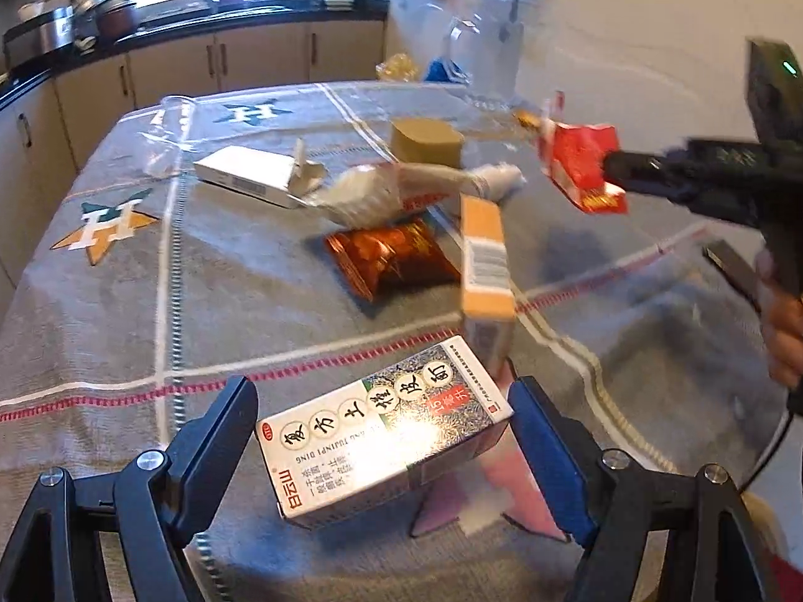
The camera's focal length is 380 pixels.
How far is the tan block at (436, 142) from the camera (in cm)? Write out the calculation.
Real size ≈ 7.0 cm
Edges: (391, 137), (463, 145)
Apparent size = sqrt((463 - 391)^2 + (145 - 137)^2) = 72 px
Distance from the camera = focal length * real size / apparent size = 380 * 7.0 / 72 = 36.9 cm
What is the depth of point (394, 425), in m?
0.107
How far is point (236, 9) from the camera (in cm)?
142.0
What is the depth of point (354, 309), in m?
0.217
